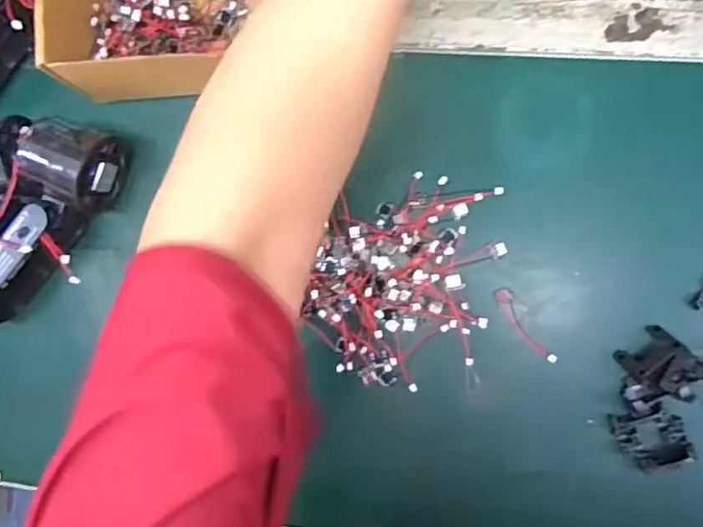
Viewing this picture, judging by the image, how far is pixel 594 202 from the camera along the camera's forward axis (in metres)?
0.42

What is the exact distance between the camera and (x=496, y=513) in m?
0.42

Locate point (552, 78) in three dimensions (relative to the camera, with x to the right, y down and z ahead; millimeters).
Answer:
(136, -126, 419)

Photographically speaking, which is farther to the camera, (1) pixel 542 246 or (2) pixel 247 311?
(1) pixel 542 246

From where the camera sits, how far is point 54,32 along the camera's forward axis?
1.345 ft

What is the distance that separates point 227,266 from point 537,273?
0.25 metres

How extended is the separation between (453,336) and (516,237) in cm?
8.1

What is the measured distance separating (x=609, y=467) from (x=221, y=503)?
0.30 meters

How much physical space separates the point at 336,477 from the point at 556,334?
180 mm

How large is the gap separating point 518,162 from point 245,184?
0.742 feet

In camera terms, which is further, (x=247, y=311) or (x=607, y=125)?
(x=607, y=125)

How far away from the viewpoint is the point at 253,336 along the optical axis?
0.24 m

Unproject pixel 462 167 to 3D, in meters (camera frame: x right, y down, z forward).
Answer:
(0.077, -0.067, 0.428)

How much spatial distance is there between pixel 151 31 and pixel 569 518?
1.460ft

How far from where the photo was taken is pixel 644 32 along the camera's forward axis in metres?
0.41

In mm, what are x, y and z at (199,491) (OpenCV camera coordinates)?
(-51, 77, 207)

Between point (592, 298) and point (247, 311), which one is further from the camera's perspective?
point (592, 298)

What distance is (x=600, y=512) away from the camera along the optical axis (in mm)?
415

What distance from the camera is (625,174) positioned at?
0.42 metres

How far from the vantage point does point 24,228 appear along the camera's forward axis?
1.396 ft

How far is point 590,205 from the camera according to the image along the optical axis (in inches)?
16.53
